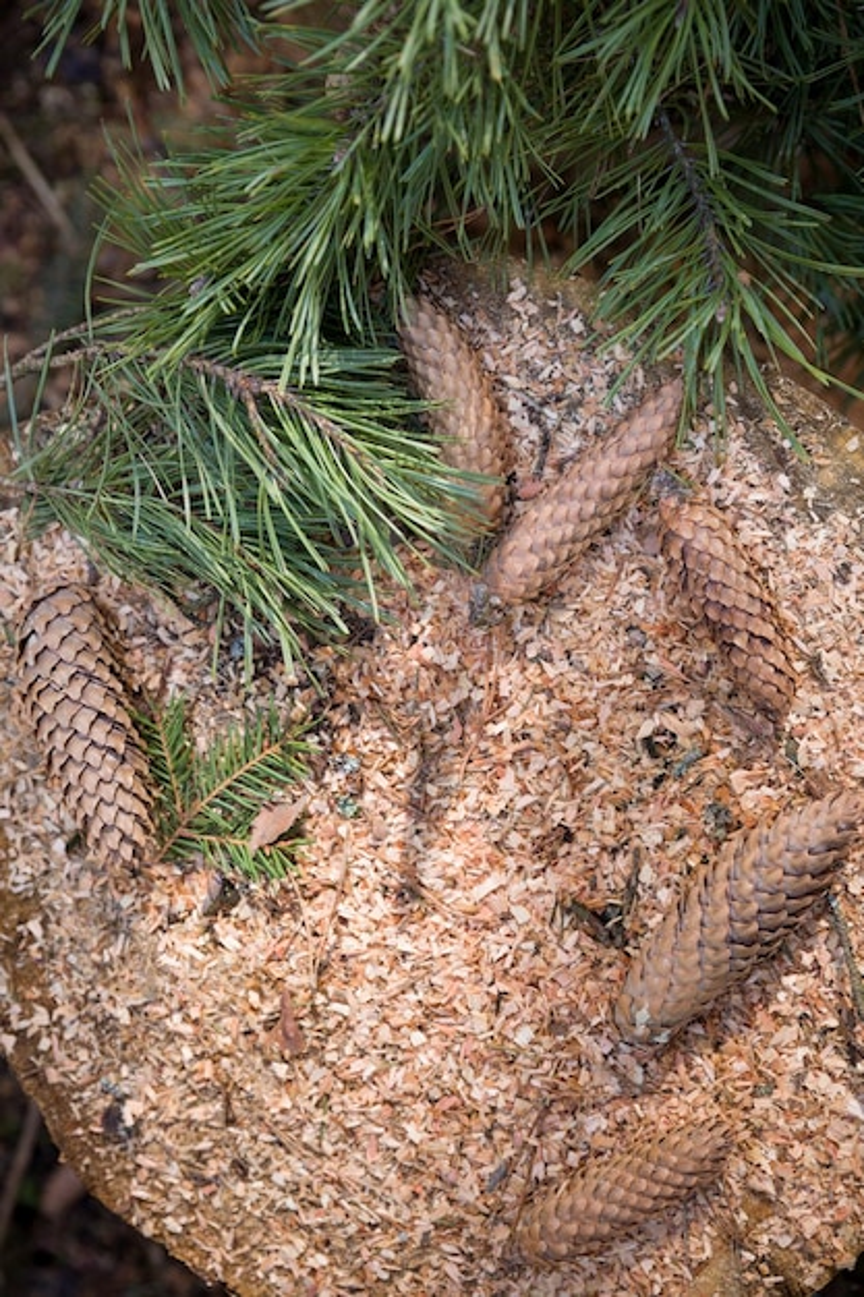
Edge to edge, how wide is the pine cone at x=83, y=724 (metres)? Round it.
0.04
how wide the pine branch at x=245, y=481 is (metres)? Round it.
0.11
How long do you think the pine cone at x=83, y=724 is (metres)? Round it.
0.12
